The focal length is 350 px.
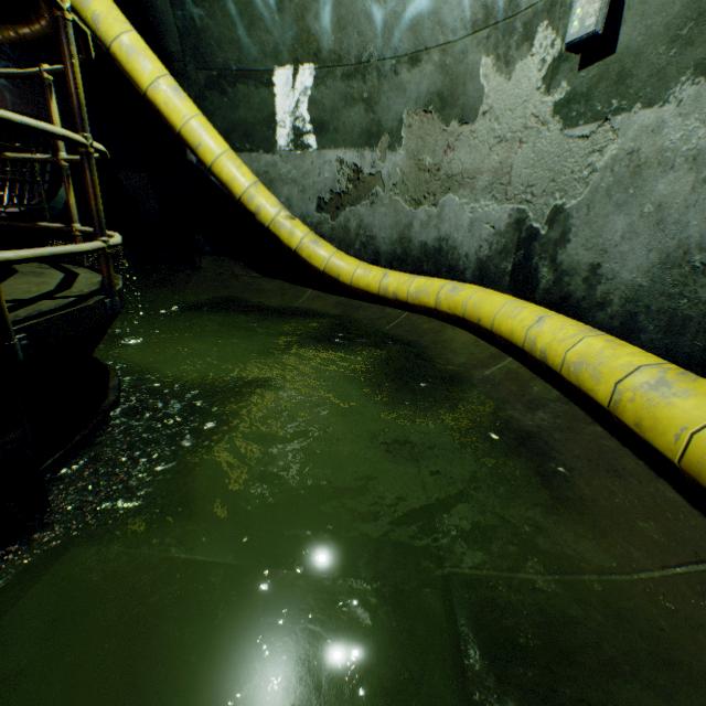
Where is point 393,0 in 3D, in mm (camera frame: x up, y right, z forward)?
(3789, 433, 3795)

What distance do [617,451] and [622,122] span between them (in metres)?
2.24

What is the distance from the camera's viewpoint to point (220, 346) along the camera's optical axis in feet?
13.2

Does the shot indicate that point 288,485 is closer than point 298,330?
Yes

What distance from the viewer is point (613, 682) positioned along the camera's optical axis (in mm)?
1112

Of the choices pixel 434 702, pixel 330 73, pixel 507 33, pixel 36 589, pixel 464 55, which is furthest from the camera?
pixel 330 73

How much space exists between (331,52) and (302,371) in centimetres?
402

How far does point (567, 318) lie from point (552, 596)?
6.47ft

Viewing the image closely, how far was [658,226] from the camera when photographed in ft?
7.29

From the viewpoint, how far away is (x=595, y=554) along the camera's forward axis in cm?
152

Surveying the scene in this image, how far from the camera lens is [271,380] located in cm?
331

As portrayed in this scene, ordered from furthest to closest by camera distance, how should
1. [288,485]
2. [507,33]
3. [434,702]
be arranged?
[507,33] > [288,485] > [434,702]

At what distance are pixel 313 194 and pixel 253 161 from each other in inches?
41.9

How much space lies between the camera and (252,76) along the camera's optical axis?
4.82 m

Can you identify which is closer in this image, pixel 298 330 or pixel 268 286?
pixel 298 330

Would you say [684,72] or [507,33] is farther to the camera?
[507,33]

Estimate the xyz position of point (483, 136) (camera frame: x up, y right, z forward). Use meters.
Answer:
(2.24, 1.35, 3.65)

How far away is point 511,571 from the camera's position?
147cm

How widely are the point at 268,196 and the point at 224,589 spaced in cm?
449

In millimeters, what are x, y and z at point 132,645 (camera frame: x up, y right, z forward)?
(-1038, -780, 1251)

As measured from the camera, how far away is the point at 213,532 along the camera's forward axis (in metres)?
1.71

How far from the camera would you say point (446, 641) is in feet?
4.38

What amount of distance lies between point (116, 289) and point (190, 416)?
1094 mm
